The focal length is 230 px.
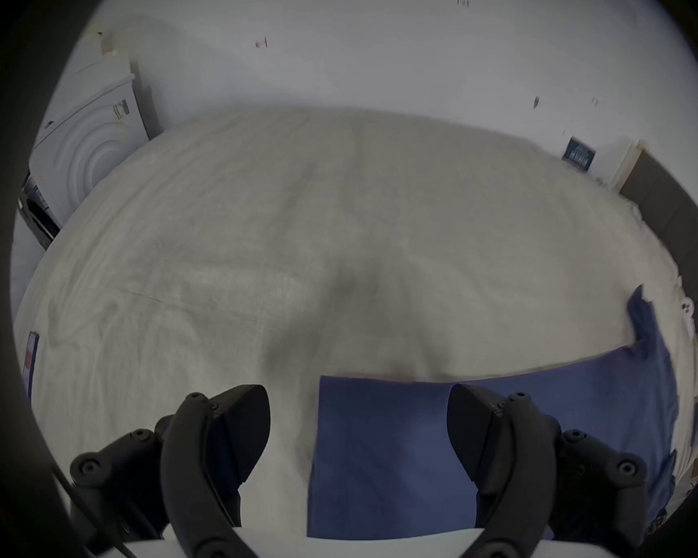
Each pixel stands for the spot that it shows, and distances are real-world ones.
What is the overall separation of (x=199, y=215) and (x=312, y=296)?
0.672ft

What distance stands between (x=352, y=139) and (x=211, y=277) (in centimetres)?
36.3

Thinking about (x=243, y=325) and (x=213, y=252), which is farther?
(x=213, y=252)

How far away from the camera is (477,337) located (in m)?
0.170

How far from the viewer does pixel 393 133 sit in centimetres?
43.6

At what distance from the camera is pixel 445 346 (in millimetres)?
167

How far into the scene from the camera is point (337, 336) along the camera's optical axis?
17.1 cm

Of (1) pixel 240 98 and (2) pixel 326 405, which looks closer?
(2) pixel 326 405

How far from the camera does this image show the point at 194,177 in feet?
1.052

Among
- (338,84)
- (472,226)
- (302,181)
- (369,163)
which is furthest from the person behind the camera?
(338,84)

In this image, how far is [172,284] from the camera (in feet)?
0.641

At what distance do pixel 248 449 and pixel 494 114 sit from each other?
98.8 centimetres

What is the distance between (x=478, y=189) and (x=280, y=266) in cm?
31.7

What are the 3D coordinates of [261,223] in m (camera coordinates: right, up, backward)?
(-0.098, 0.063, -0.243)

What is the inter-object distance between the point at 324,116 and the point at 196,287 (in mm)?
551

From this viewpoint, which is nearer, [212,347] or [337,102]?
[212,347]

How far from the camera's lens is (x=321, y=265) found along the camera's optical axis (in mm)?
209

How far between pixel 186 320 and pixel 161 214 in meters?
0.209

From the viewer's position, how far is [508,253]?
0.753 feet

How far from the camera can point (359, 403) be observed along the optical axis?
5.58 inches

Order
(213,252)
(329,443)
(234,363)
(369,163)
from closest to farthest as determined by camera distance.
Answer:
(329,443)
(234,363)
(213,252)
(369,163)

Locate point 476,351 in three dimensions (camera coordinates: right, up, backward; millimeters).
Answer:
(105, -60, -164)

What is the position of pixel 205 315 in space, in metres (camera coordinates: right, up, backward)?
(-0.128, -0.032, -0.178)
